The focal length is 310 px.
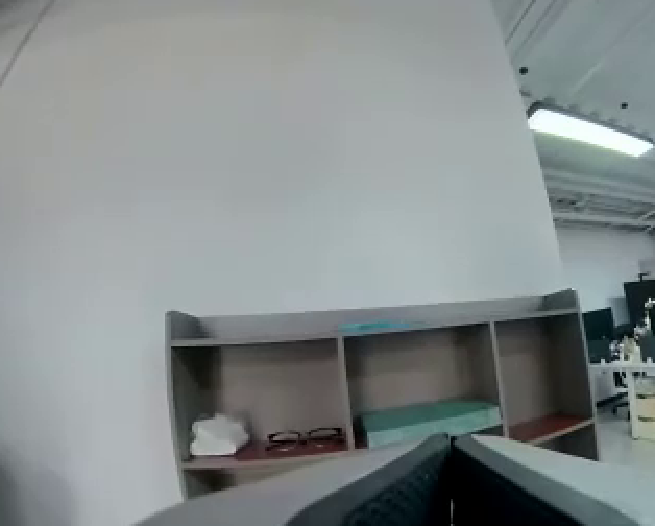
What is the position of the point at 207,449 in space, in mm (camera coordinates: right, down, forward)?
(-235, 324, 536)

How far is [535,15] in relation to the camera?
1.224 m

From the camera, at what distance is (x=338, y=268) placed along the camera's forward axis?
729mm

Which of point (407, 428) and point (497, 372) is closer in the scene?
point (407, 428)

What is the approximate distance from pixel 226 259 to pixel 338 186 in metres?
0.311

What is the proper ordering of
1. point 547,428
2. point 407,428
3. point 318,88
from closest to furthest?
point 407,428, point 547,428, point 318,88

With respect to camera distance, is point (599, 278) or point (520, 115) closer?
point (520, 115)

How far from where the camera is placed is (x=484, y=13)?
1043mm

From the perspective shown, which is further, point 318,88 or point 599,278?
point 599,278

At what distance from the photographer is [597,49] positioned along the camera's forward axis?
1.263 metres

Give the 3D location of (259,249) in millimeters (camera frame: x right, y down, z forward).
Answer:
(-152, -31, 741)

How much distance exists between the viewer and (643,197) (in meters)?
2.580

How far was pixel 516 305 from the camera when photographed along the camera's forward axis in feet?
2.273

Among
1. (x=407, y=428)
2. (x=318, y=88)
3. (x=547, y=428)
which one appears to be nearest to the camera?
(x=407, y=428)

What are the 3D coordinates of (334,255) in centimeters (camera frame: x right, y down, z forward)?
(1.6, -1.7, 73.6)

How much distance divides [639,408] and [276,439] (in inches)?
122.79

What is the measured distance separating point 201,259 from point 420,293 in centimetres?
50.3

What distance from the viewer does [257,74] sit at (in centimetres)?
88.8

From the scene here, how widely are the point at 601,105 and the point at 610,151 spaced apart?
30.81 inches

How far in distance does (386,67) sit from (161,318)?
915 mm

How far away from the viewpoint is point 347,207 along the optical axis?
30.25 inches

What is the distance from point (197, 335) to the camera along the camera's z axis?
2.193 ft

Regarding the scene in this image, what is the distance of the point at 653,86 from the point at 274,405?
299.9 centimetres
